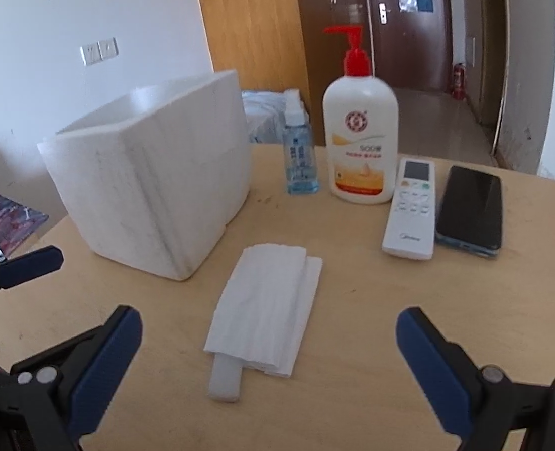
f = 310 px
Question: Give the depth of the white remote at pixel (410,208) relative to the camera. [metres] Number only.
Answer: 0.304

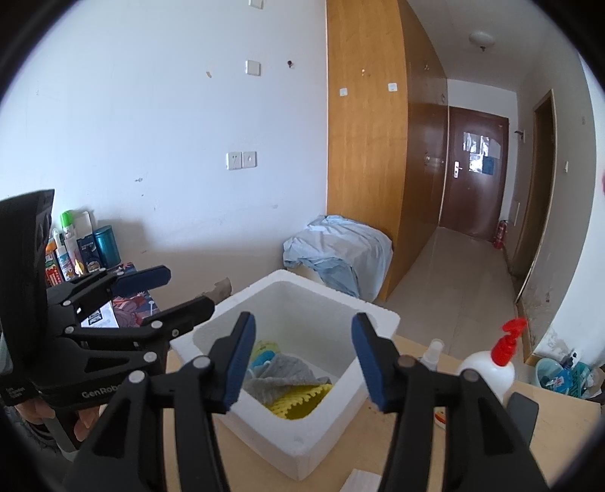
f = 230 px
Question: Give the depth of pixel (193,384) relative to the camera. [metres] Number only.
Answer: 0.063

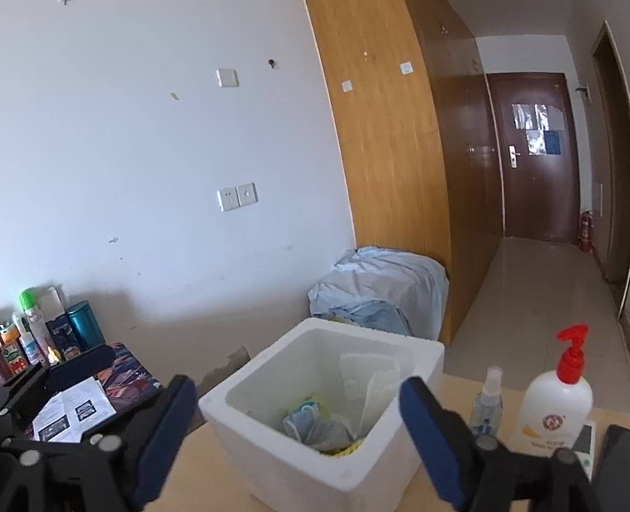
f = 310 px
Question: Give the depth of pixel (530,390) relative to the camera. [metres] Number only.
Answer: 0.228

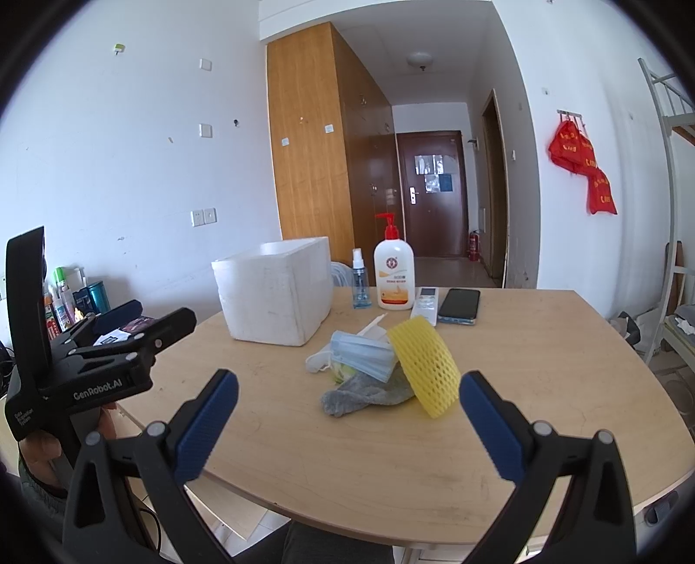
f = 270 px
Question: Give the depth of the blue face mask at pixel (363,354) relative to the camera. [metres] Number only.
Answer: 0.315

